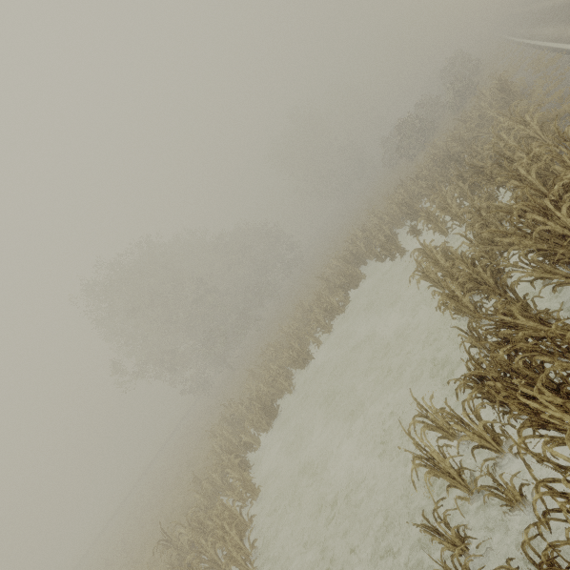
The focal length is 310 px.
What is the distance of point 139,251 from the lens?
109 ft

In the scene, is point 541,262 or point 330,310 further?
point 330,310

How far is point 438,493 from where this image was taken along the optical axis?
238 inches

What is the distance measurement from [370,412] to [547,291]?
577cm

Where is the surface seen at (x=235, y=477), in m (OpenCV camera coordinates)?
(-1.78, 6.91, 10.83)

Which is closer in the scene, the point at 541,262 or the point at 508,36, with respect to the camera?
the point at 541,262

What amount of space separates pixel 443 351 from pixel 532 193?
14.8 feet

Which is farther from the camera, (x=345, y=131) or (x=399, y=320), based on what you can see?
(x=345, y=131)

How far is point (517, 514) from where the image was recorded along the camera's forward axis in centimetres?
443

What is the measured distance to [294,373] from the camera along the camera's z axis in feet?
58.8

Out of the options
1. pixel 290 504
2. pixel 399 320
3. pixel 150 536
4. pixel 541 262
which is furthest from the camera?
pixel 150 536

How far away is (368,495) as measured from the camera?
750cm

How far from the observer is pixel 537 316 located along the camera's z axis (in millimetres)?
5112

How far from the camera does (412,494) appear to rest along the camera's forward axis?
6.53 meters

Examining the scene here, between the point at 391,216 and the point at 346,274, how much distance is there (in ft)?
14.6

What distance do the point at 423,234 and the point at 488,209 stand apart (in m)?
5.34

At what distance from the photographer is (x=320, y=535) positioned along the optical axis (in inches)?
311

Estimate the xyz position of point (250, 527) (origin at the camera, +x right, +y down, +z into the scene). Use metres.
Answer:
(-1.15, 7.97, 9.87)

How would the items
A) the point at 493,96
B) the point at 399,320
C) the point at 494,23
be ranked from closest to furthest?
the point at 399,320, the point at 493,96, the point at 494,23
